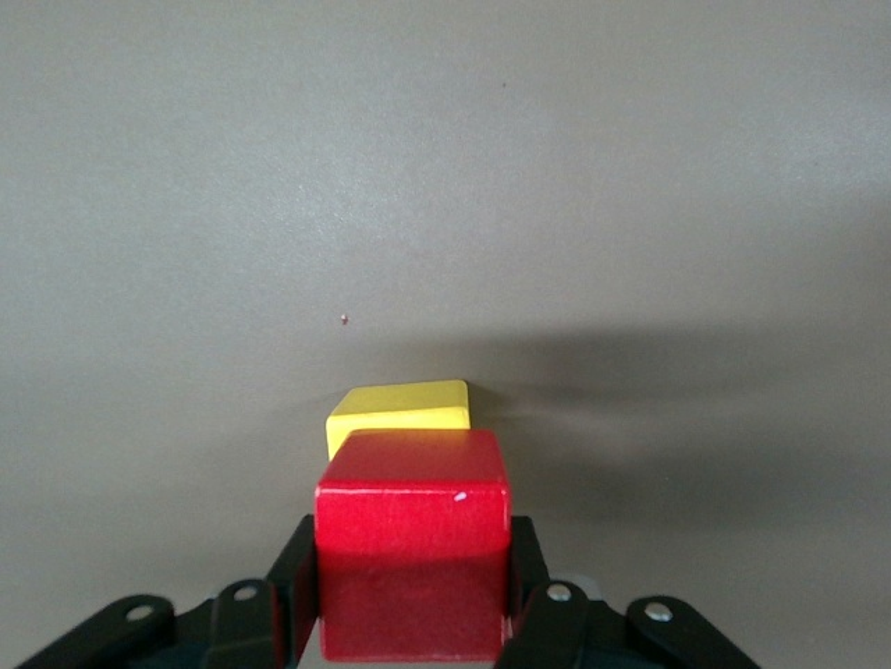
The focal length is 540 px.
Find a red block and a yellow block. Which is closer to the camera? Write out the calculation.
Red block: at (412, 502), depth: about 13.9 cm
Yellow block: at (432, 404), depth: about 19.6 cm
Compare the depths: 13.9 < 19.6
Closer to the camera: red block
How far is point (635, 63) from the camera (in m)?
0.212
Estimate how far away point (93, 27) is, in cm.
21.1
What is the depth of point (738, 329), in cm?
22.8
